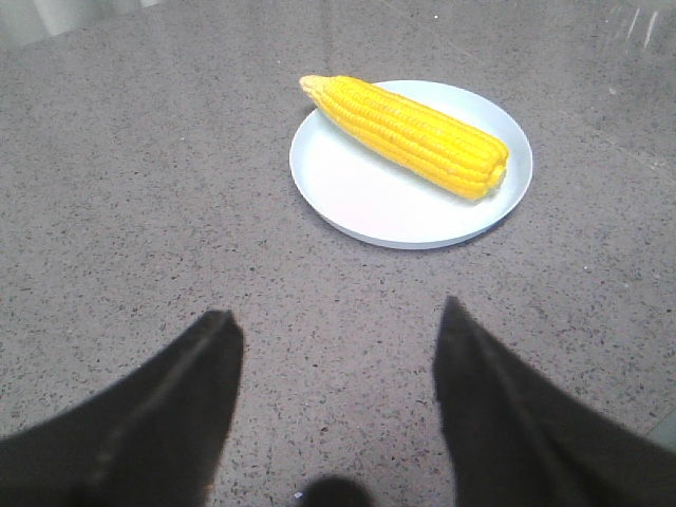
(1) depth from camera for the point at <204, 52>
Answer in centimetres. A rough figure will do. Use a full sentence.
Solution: The camera sees the point at <204, 52> at a depth of 54 centimetres.
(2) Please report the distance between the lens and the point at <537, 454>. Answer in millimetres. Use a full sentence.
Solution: Along the camera's viewing axis, the point at <537, 454> is 75 millimetres out.
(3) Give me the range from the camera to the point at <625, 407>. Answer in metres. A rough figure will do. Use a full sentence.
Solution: The point at <625, 407> appears at a camera distance of 0.28 metres.
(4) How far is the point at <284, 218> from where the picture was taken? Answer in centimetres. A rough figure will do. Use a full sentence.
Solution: From the lens, the point at <284, 218> is about 38 centimetres away.
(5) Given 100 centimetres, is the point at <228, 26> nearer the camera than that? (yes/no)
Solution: Yes.
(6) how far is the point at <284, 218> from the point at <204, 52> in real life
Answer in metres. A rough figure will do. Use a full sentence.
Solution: The Euclidean distance from the point at <204, 52> to the point at <284, 218> measures 0.25 metres.
